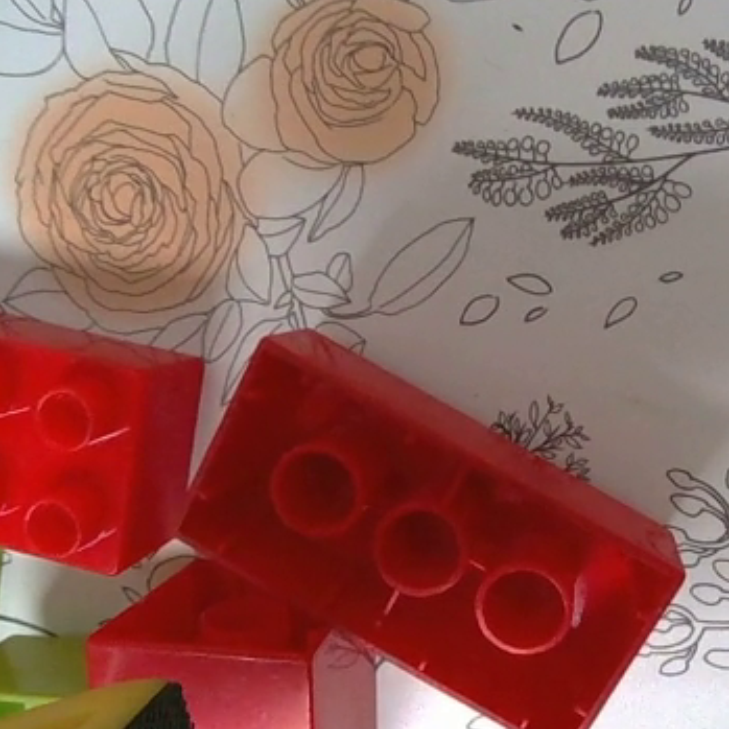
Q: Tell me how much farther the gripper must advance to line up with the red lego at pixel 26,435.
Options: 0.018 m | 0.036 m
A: 0.036 m
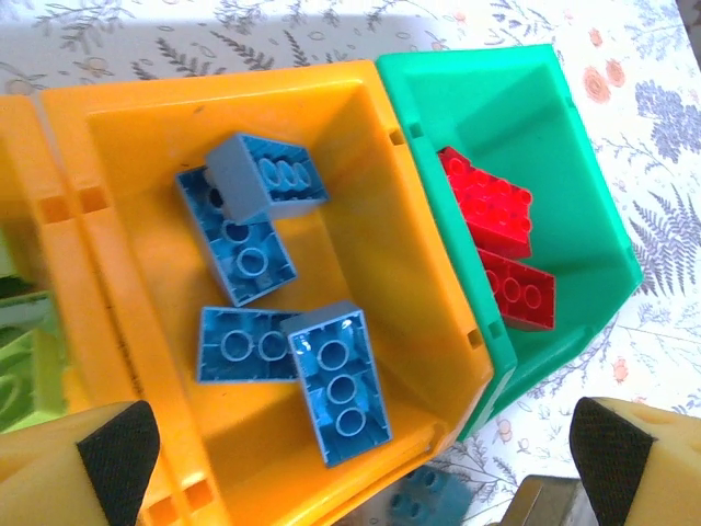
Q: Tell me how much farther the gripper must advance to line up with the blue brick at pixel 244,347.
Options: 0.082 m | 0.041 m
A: 0.082 m
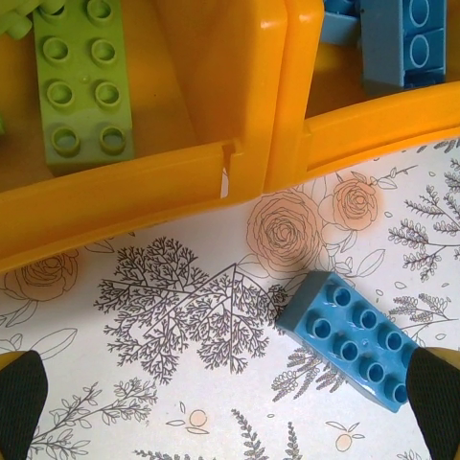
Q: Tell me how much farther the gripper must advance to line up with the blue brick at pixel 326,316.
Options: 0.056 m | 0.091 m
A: 0.056 m
